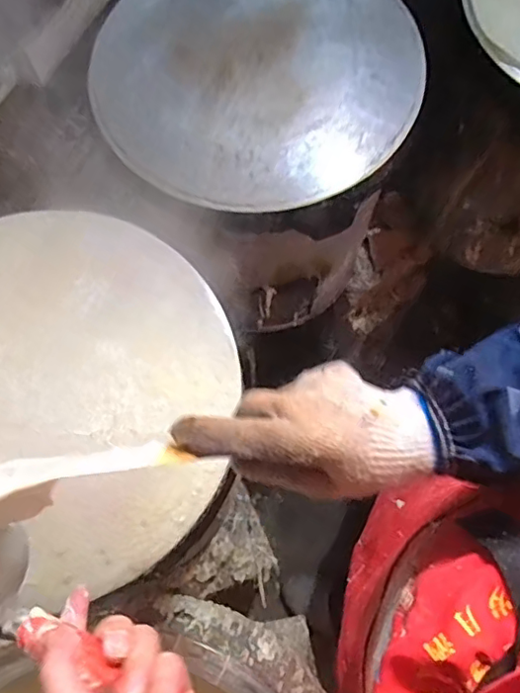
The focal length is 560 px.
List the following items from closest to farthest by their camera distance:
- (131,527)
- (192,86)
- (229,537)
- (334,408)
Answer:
1. (334,408)
2. (131,527)
3. (192,86)
4. (229,537)

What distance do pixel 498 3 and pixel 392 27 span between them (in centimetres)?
15.0

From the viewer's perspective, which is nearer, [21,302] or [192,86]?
[21,302]

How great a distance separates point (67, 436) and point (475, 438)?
0.339 metres

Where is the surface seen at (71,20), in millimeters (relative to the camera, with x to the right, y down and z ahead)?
(-247, -423, 751)

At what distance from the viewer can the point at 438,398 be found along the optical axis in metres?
0.374

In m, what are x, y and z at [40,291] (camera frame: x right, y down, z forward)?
(-0.219, -0.053, 0.555)

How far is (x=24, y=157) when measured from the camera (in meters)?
0.908

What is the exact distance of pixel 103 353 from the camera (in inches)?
20.75

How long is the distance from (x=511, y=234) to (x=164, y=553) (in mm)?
770

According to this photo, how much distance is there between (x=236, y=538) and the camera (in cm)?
89.2

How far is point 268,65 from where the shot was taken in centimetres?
67.9

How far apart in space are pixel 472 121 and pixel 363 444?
26.26 inches

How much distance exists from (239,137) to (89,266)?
9.04 inches

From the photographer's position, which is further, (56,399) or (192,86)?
(192,86)

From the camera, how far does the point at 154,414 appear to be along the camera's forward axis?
0.506 m

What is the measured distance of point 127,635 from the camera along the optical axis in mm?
292

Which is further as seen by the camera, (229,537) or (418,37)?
(229,537)

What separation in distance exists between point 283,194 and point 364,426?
1.109 feet

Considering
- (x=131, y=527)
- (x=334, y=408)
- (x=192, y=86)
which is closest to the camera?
(x=334, y=408)

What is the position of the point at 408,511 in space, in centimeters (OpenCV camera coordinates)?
(15.9, 18.0, 60.4)

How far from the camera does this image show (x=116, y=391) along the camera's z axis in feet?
1.681

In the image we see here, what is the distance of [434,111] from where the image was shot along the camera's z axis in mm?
900
